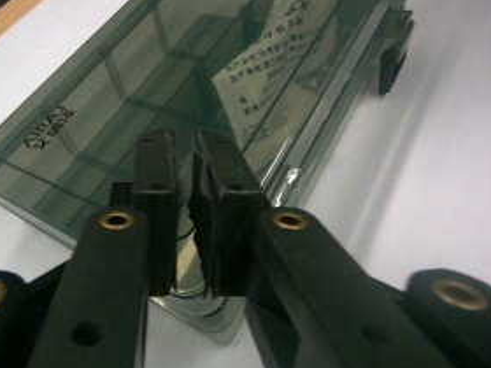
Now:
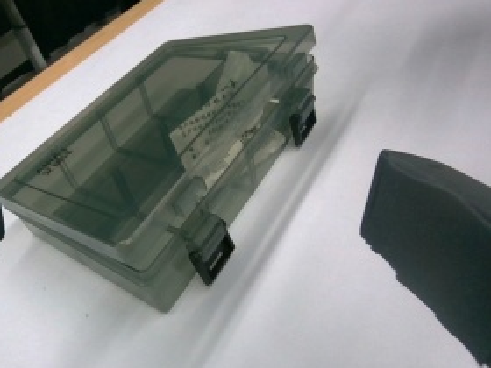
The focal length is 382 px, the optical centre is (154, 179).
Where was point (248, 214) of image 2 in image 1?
[325, 195]
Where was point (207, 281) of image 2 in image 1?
hidden
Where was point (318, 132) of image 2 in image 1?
[407, 73]
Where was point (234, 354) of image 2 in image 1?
out of view
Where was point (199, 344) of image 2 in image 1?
out of view
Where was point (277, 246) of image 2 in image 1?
[376, 243]
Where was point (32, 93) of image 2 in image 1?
[5, 24]
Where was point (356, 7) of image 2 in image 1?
out of view
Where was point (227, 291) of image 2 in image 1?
hidden
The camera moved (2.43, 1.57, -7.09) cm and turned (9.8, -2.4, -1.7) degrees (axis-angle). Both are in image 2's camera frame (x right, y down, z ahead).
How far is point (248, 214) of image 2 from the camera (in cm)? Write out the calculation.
Same point in image 1: (325, 195)
Lens distortion: small
With the camera's turn undone = (325, 195) rotated by (-9.8, 2.4, 1.7) degrees = (347, 268)
Disparity in x = 347 − 248 = 99 px
Pixels from centre = 347 − 154 = 193 px
Depth = (focal length × move right − pixels from centre × move ahead) / disparity = (382 × 2.43 − 193 × (-7.09)) / 99 = (928.26 − (-1368.37)) / 99 = 2296.63 / 99 = 23.2 cm
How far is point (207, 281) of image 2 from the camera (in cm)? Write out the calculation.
Same point in image 1: hidden, so can't triangulate
Depth ≈ 19.6 cm
